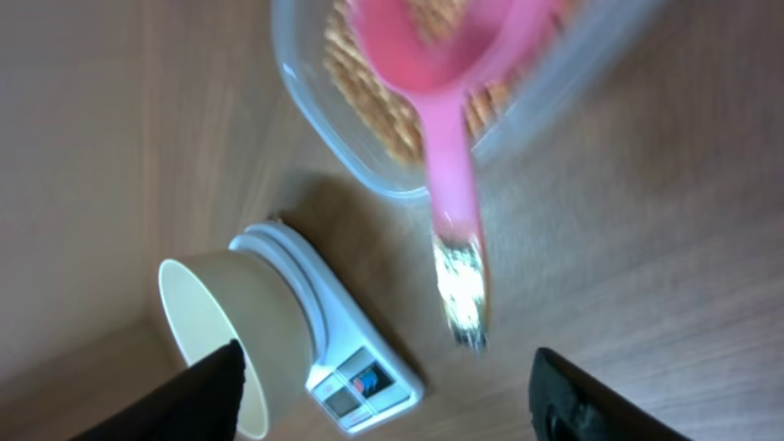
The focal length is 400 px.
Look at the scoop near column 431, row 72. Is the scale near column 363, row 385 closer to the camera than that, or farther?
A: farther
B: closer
A

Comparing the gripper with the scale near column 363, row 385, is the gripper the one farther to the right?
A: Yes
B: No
A

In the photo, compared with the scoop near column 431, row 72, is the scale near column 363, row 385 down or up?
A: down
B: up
A

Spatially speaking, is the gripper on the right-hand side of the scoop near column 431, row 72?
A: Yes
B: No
B

